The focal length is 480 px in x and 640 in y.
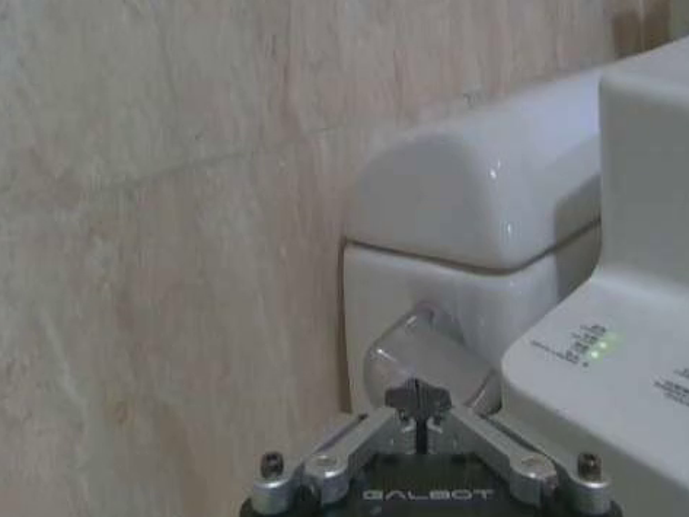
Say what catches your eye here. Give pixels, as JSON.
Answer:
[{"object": "chrome flush knob", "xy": [417, 358]}]

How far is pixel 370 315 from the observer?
0.381m

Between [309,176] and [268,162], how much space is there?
3.7 centimetres

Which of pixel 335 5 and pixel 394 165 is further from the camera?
pixel 335 5

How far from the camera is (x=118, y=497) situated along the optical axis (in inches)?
12.75

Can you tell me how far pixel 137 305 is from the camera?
0.333 metres

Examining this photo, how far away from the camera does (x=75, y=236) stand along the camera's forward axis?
1.034ft

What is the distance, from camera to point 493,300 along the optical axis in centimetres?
28.0

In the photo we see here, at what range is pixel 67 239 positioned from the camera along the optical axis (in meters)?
0.313

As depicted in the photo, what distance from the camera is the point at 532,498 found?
0.129 metres

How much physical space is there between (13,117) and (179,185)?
9.5 cm

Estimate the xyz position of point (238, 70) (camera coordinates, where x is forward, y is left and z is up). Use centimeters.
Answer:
(37.7, 8.1, 10.9)

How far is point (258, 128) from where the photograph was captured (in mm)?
385

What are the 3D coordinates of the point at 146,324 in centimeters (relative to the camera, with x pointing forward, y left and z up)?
(33.5, 13.2, -3.3)

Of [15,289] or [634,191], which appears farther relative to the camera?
[15,289]

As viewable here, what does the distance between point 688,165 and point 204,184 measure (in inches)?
12.00

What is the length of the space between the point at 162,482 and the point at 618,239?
311 millimetres
